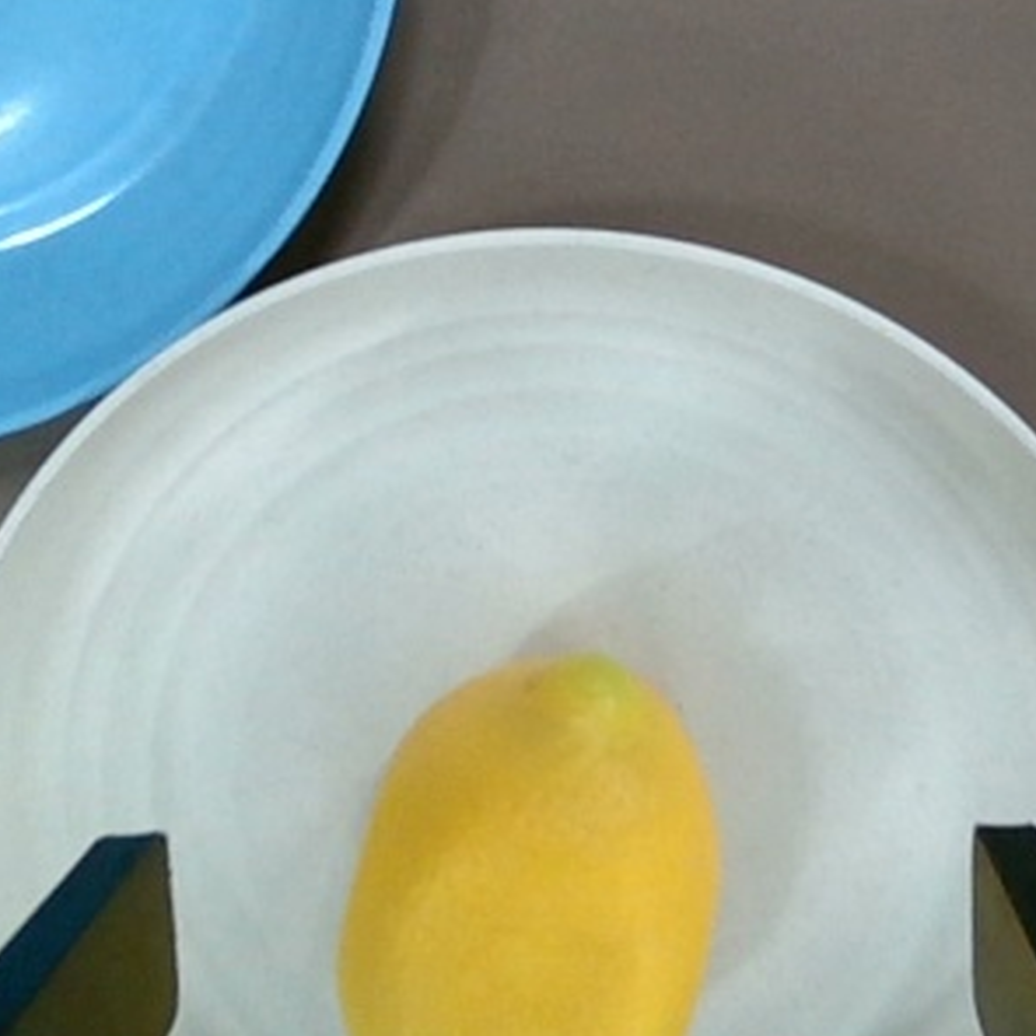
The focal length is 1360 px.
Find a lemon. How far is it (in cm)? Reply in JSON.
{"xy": [533, 894], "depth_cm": 21.1}
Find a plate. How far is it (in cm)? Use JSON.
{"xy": [449, 456], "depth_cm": 24.9}
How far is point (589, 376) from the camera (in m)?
0.24
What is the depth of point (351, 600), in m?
0.25
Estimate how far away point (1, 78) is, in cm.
24.2
